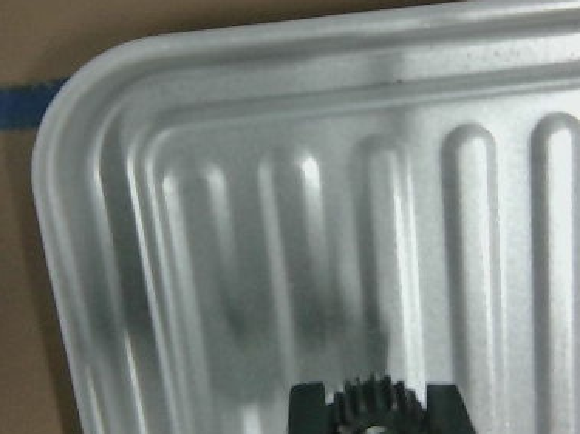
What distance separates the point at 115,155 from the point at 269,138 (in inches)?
1.32

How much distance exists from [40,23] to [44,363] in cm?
7.8

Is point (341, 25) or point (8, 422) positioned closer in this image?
point (341, 25)

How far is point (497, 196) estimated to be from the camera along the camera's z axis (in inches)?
6.56

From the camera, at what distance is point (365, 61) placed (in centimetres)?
15.4

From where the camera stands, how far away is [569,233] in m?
0.171

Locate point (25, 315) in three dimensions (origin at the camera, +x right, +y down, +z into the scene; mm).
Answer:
(-60, 22, 168)

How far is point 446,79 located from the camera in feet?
0.515

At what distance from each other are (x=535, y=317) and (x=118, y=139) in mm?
108

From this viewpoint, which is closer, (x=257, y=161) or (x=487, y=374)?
(x=257, y=161)

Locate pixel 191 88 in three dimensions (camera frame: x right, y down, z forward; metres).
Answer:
(-0.021, -0.028, 0.154)

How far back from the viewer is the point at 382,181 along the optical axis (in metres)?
0.164

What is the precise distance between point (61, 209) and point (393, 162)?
0.074m

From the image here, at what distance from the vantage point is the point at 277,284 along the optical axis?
16.9 cm

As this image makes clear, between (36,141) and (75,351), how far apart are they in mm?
50

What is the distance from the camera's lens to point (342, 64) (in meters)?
0.154

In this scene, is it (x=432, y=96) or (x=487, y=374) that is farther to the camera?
(x=487, y=374)

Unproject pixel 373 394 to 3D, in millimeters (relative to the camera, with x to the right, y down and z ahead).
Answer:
(17, 37, 151)

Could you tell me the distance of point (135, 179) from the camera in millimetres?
159

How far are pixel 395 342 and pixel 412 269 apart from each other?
0.062 feet

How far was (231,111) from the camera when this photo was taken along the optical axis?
156 millimetres
